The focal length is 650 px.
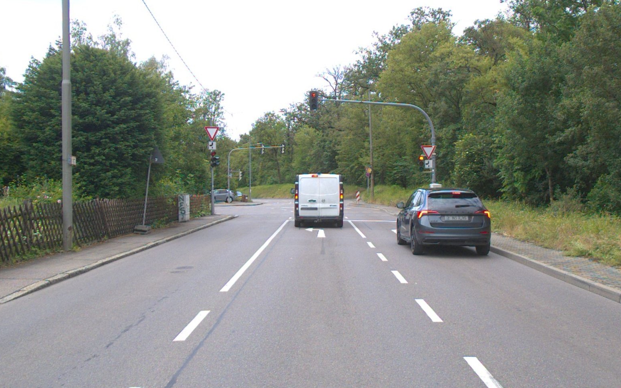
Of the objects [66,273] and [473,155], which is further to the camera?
[473,155]

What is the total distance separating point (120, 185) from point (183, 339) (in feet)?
44.0

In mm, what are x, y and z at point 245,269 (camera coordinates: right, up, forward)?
(-1208, -1345, 12200)

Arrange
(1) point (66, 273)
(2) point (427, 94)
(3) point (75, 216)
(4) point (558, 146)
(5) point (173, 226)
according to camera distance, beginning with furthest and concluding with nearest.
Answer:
(2) point (427, 94)
(4) point (558, 146)
(5) point (173, 226)
(3) point (75, 216)
(1) point (66, 273)

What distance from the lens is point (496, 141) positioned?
34.7 meters

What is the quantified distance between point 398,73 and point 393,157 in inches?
531

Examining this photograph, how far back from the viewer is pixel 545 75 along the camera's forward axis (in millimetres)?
28672

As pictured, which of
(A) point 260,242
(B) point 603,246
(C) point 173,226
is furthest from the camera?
(C) point 173,226

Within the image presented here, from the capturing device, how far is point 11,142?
67.7 feet

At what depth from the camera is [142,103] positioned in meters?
21.4

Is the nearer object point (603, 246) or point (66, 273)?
point (66, 273)

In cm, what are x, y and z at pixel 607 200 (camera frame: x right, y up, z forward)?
(1054, -21, 2275)

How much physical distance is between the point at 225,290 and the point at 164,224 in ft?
50.1

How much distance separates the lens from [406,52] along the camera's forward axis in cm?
5036

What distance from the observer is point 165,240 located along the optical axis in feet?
63.1

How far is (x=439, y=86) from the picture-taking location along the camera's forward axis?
43.0 meters

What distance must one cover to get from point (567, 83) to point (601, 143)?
606cm

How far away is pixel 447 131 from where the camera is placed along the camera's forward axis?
4196cm

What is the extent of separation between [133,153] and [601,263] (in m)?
13.5

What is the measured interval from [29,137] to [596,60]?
19608 mm

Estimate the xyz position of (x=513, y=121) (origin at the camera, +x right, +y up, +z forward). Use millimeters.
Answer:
(9018, 3043, 28491)

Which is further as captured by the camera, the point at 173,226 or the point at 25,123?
the point at 173,226

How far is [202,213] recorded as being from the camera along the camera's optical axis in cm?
3205
